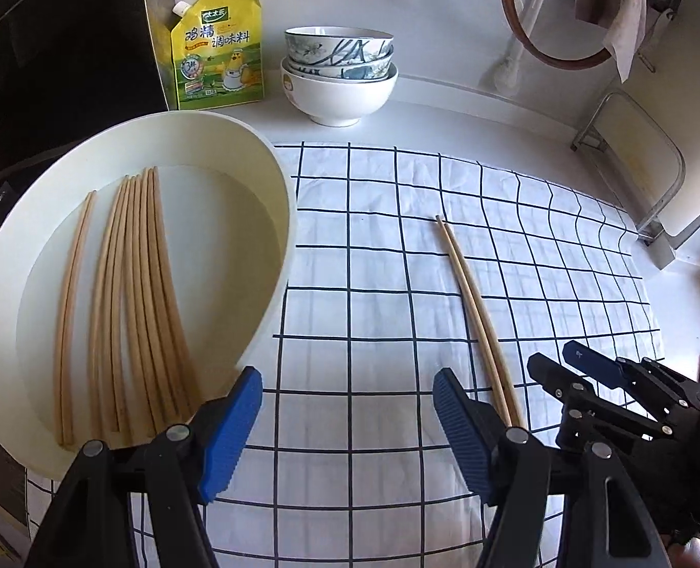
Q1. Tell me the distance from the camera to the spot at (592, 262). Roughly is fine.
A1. 0.29 metres.

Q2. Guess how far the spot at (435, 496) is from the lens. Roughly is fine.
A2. 0.17 metres.

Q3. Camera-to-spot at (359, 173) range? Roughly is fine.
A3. 0.29 metres.

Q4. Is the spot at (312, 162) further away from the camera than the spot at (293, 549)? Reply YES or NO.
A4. YES.

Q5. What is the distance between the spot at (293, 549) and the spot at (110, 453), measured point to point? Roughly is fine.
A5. 0.15 metres.

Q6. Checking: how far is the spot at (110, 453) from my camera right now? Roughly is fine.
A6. 0.06 metres.

